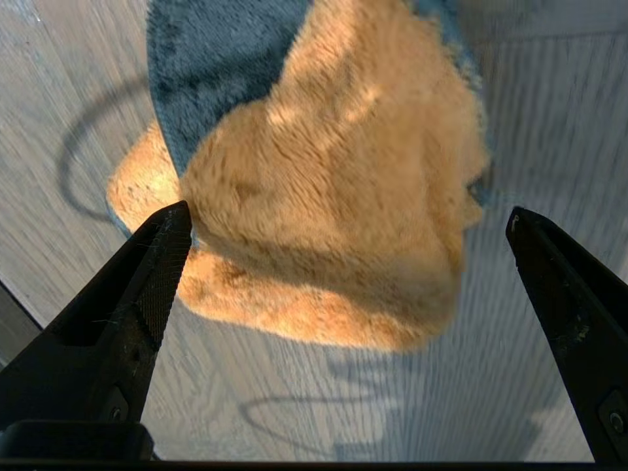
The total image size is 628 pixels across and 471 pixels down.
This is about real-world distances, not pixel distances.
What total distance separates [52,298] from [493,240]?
0.254 m

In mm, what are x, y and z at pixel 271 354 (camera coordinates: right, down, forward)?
(-27, 76, 270)

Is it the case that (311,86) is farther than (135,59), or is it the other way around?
(135,59)

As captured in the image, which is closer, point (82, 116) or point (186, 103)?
point (186, 103)

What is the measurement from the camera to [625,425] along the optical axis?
0.076 metres

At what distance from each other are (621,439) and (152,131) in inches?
6.63

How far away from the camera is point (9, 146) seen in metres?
0.190

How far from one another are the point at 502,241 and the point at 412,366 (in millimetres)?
108

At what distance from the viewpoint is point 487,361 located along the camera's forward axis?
0.242 meters

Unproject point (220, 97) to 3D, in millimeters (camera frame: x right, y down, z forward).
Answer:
(-30, -44, 138)

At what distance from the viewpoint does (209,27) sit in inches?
5.01

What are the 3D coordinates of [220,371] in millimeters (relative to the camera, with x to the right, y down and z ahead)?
(-65, 94, 294)

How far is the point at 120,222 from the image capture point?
0.684 feet

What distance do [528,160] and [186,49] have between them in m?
0.124

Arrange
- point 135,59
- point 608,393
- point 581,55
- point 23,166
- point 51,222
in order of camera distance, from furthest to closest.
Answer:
point 51,222 > point 23,166 > point 135,59 > point 581,55 > point 608,393

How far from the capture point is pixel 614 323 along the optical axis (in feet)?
0.267

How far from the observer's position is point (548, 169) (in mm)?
158

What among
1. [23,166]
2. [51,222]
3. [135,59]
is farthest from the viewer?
[51,222]

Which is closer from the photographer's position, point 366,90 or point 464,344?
point 366,90

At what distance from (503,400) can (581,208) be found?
150 mm

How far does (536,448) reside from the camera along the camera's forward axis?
0.976ft

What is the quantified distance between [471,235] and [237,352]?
168mm

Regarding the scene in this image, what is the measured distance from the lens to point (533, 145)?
0.501 feet
